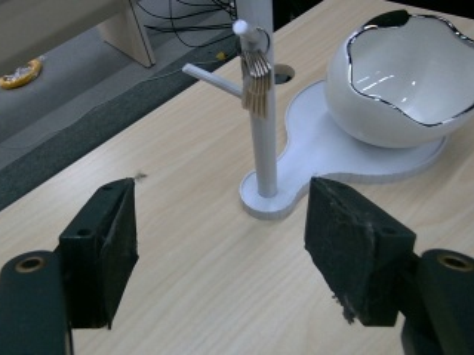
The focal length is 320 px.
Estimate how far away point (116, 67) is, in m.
1.641
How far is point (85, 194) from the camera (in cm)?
39.8
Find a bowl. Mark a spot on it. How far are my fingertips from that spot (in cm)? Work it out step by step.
Where the fingertips would meet: at (224, 199), depth ≈ 11.4 cm
Bowl: at (409, 70), depth ≈ 33.6 cm
Forward = object depth - fingertip depth = 33.6 - 11.4 = 22.2 cm
Right of the fingertips ≈ 21.4 cm
Down from the fingertips ≈ -12.1 cm
Straight-line distance = sqrt(forward^2 + right^2 + down^2) = sqrt(22.2^2 + 21.4^2 + (-12.1)^2) = 33.1 cm
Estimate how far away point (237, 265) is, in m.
0.303
